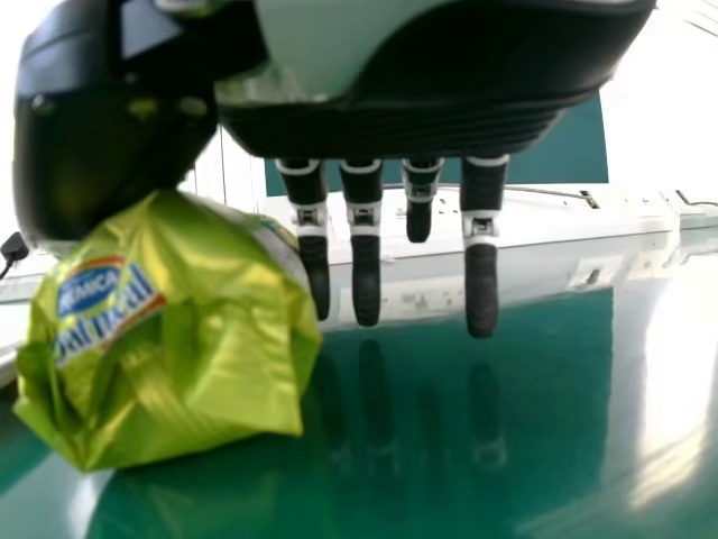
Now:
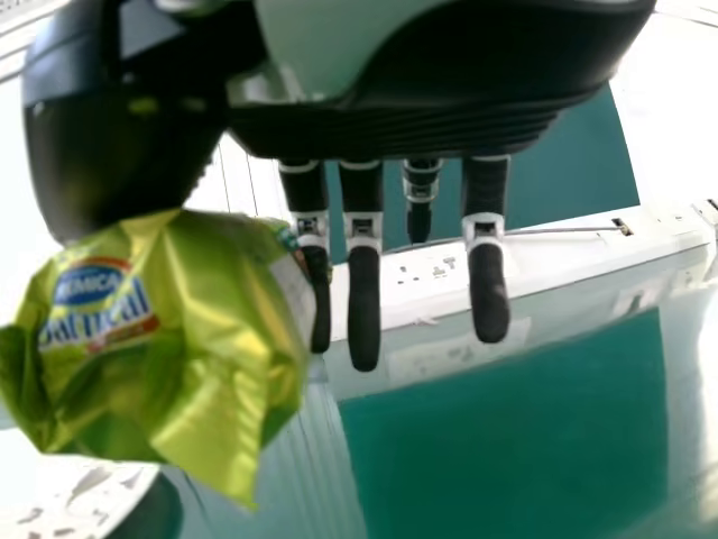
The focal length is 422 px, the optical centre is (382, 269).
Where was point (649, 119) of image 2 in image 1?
[614, 101]
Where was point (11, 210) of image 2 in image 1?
out of view
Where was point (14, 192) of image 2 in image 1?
out of view
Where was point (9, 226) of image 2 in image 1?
out of view
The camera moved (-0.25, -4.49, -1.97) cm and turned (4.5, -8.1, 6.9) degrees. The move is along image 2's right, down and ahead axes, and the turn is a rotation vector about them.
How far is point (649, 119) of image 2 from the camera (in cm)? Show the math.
Same point in image 1: (614, 101)
Lens distortion: too large to triangulate
Estimated depth ≈ 74.1 cm
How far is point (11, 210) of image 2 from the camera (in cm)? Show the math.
Same point in image 1: out of view, so can't triangulate
Estimated depth ≈ 51.6 cm
